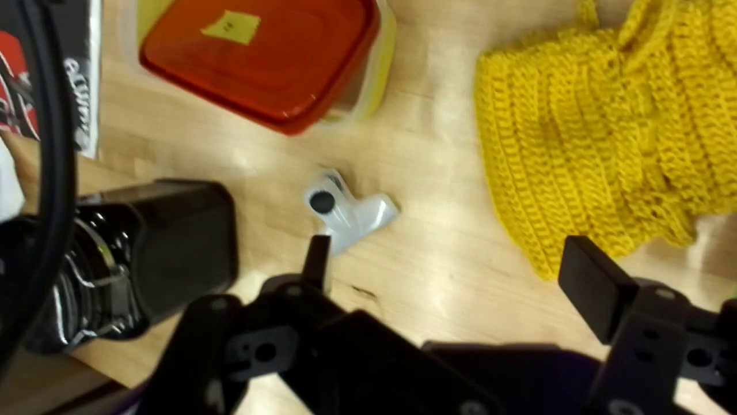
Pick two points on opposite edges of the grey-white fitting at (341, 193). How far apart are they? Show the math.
Real span ≈ 7.4 cm
Opposite edges: (326, 169), (367, 236)
Apparent span = sqrt((367 - 326)^2 + (236 - 169)^2) = 79 px
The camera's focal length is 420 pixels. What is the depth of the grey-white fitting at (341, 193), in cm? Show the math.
Depth = focal length * real span / apparent span = 420 * 7.4 / 79 = 39.3 cm
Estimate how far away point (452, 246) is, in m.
0.38
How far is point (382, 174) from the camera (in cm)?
38.5
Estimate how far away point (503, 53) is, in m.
0.30
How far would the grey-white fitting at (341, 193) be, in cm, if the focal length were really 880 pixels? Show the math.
Depth = focal length * real span / apparent span = 880 * 7.4 / 79 = 82.4 cm
